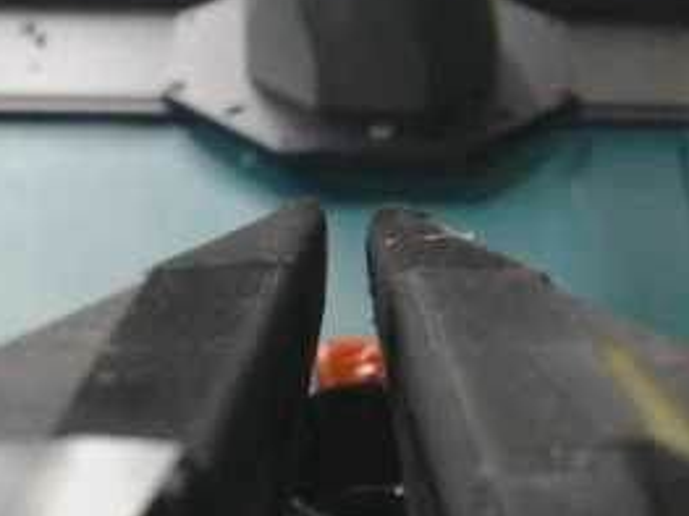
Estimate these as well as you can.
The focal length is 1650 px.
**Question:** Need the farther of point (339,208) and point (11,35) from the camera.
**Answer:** Point (11,35).

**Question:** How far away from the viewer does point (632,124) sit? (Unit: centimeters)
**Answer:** 83.3 centimetres.

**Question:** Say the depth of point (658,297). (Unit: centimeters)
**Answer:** 69.2 centimetres.

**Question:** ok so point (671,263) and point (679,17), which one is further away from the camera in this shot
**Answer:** Point (679,17).

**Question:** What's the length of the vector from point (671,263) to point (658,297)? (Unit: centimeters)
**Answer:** 3.1 centimetres.

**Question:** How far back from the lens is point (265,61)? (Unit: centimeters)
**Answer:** 80.0 centimetres.

